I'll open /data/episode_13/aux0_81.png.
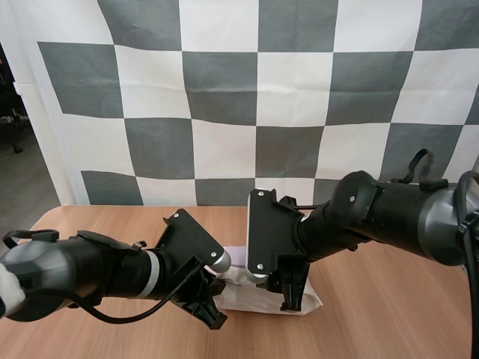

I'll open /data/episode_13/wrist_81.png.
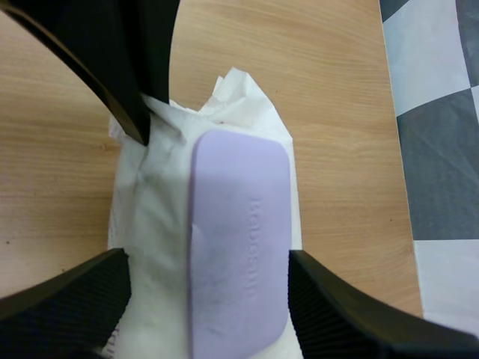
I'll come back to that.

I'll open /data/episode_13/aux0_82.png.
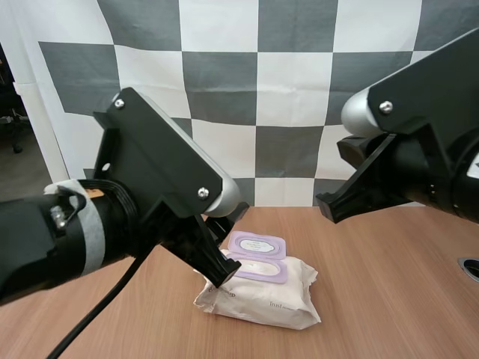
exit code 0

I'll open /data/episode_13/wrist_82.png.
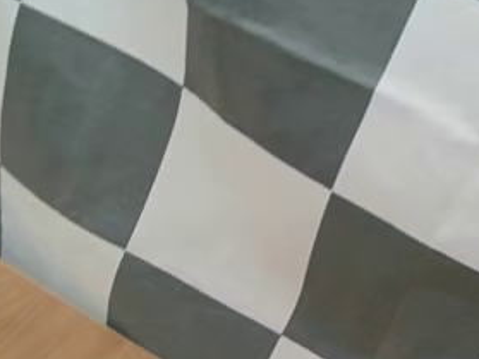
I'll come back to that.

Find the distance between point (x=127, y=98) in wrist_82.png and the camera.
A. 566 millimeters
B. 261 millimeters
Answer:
A
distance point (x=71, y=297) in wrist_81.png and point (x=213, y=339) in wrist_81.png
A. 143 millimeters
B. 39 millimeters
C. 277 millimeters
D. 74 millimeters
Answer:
D
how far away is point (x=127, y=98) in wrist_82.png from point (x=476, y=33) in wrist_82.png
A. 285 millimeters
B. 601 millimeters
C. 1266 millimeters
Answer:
A
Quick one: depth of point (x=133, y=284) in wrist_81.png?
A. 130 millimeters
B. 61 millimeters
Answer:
A
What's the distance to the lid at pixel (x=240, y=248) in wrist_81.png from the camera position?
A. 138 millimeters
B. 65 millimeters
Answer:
A
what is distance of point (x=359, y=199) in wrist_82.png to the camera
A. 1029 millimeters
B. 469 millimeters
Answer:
B
